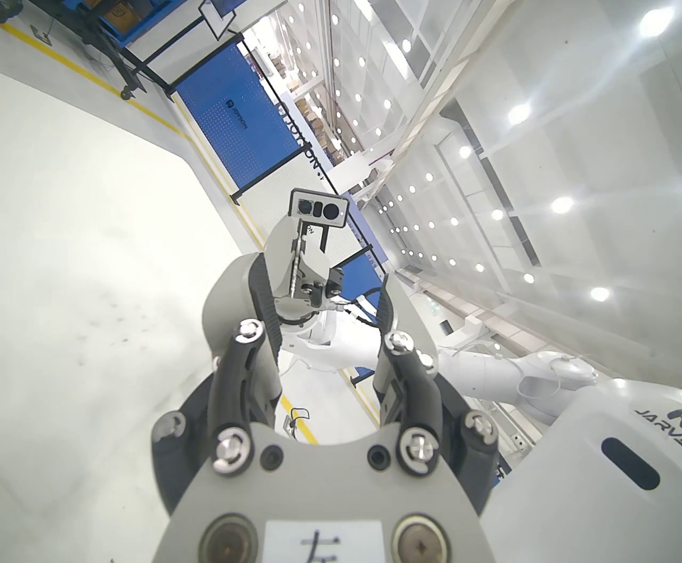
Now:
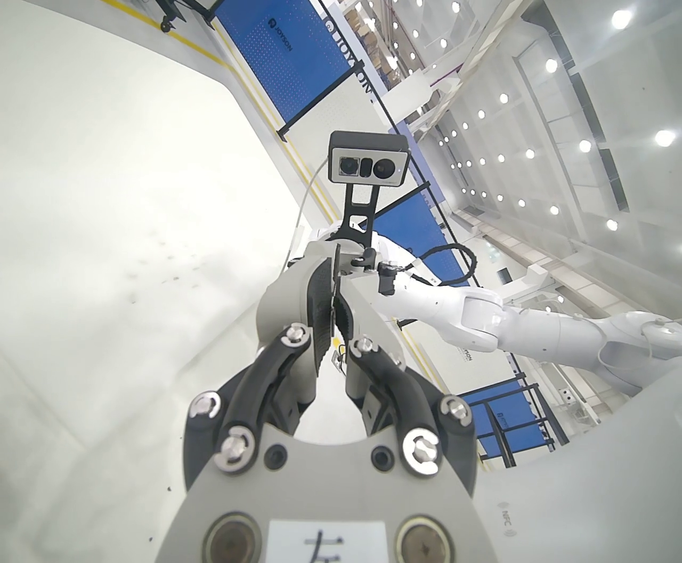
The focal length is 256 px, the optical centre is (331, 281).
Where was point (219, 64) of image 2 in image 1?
[177, 133]
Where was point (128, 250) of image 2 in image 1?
[85, 308]
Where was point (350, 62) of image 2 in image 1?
[299, 141]
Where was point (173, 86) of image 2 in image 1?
[139, 158]
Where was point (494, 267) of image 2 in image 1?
[436, 320]
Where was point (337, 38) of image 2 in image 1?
[287, 121]
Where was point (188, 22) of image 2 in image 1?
[149, 93]
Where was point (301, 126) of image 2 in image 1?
[254, 192]
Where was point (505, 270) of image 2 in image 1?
[446, 322]
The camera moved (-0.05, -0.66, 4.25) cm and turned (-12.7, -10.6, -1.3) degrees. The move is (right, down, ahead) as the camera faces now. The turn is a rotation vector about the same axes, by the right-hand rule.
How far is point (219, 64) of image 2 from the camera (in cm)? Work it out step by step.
Same point in image 1: (177, 133)
Lens distortion: too large to triangulate
Depth ≈ 230.6 cm
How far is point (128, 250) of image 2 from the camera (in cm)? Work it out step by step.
Same point in image 1: (85, 308)
Lens distortion: too large to triangulate
Depth ≈ 23.8 cm
